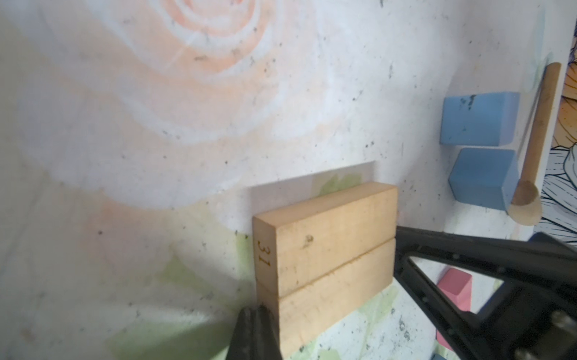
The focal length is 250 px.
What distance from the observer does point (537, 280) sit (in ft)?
0.377

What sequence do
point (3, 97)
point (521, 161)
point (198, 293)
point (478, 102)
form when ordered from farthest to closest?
point (521, 161)
point (478, 102)
point (198, 293)
point (3, 97)

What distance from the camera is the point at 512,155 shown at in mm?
190

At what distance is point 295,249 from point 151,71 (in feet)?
0.224

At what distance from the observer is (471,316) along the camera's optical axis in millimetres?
144

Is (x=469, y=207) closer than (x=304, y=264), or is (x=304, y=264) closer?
(x=304, y=264)

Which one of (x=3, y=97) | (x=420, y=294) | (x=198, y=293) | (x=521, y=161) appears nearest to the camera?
(x=3, y=97)

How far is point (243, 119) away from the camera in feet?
0.272

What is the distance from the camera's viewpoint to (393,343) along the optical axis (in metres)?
0.187

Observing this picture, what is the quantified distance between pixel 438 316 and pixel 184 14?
16.4 cm

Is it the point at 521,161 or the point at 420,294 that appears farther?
the point at 521,161

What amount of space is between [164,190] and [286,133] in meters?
0.049

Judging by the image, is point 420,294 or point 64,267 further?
point 420,294

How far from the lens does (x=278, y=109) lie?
0.092 meters

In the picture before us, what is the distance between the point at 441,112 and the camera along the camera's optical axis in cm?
18.1

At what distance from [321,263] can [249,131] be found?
54 mm

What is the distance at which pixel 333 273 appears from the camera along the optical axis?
0.336ft

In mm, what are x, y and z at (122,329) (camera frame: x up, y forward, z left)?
(-41, 66, 49)

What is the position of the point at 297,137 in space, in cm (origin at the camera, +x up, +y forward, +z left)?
(1.6, 10.0, -0.3)

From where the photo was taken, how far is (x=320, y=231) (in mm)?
94

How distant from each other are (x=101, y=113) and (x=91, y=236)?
0.098ft

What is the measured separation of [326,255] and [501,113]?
0.137 meters

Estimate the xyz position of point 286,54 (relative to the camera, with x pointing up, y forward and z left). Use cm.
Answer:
(4.3, 9.1, 0.2)
